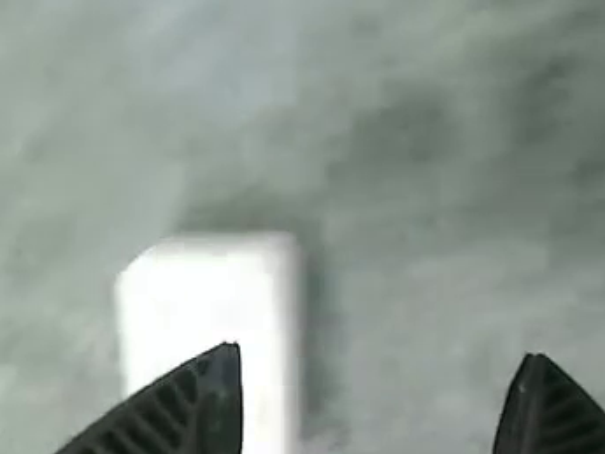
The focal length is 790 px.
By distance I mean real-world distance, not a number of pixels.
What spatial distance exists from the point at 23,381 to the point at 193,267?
5.2 cm

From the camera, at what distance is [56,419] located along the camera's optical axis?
173 millimetres

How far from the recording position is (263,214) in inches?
6.24

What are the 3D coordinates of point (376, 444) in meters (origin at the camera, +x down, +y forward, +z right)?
(0.046, 0.166, 0.016)

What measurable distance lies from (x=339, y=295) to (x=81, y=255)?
0.178 feet

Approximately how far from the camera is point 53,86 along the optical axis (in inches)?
6.22

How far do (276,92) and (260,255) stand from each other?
0.104 ft

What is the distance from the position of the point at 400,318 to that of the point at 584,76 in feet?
0.190

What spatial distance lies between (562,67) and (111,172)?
90mm

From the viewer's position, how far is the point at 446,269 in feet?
0.514

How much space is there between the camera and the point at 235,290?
15.5 cm

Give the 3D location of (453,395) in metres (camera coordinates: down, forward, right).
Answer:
(0.035, 0.162, 0.031)

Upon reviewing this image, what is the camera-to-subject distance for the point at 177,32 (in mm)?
153

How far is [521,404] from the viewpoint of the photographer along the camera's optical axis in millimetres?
113

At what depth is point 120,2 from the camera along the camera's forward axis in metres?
0.153

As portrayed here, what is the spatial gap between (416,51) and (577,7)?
0.030 m

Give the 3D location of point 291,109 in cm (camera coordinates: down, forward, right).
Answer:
(-2.3, 15.4, -0.2)

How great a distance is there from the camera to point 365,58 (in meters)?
0.150
